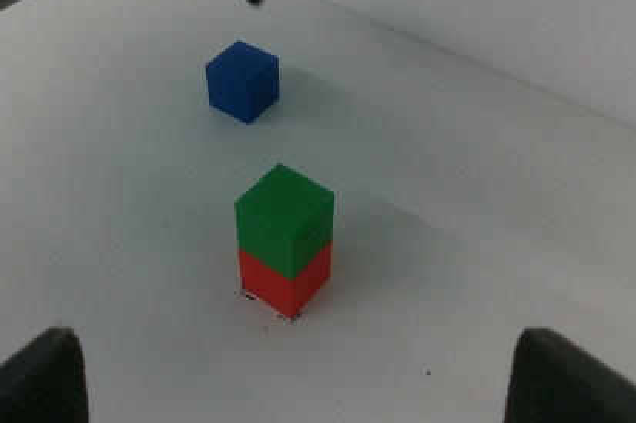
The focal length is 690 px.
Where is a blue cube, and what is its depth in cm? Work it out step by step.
Location: (244, 68)
Edge pixels: (208, 63), (276, 97)
Apparent size = √((276 − 208)² + (97 − 63)²) = 76 px
Real size ≈ 7.6 cm
Depth = focal length × real size ÷ apparent size = 690 × 7.6 ÷ 76 = 69.0 cm
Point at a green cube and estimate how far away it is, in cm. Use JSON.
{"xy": [284, 209], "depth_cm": 46.5}
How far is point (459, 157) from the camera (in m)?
0.638
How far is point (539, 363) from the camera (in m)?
0.105
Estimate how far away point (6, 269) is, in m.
0.559
